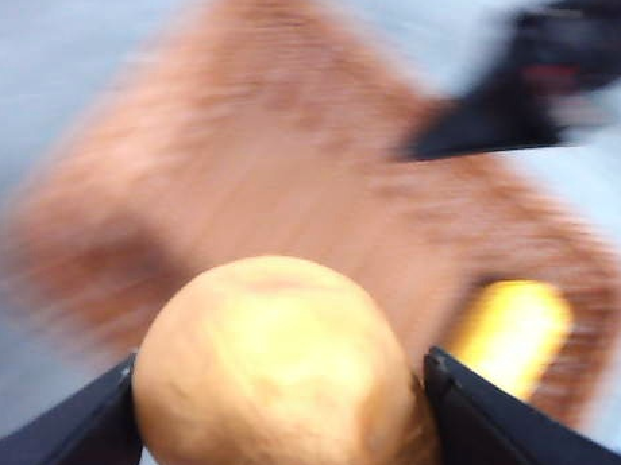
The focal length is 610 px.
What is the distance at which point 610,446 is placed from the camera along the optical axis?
46.0 cm

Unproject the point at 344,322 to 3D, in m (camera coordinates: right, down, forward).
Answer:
(0.006, 0.016, 0.108)

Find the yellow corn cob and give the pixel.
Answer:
(509, 333)

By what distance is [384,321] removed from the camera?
118 millimetres

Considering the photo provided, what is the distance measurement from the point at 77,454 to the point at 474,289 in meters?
0.36

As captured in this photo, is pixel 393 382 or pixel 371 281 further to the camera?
pixel 371 281

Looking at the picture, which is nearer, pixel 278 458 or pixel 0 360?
pixel 278 458

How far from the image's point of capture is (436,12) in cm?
64.9

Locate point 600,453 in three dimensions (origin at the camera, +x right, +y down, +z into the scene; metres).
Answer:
(0.041, 0.031, 0.088)

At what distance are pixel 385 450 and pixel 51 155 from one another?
451mm

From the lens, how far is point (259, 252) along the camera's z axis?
38.7cm

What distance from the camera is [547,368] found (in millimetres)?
415

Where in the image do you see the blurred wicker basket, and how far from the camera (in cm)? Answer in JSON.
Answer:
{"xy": [251, 177], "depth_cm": 40.4}

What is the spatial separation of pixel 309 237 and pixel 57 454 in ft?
1.02

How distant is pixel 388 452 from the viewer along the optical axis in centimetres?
10.5

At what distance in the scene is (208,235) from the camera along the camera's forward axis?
393 millimetres

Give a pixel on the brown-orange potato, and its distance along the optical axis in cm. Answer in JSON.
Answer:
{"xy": [278, 449], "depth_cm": 9.8}

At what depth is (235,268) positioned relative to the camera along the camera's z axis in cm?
11.8

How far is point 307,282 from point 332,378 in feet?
0.07

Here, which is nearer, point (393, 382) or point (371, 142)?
point (393, 382)
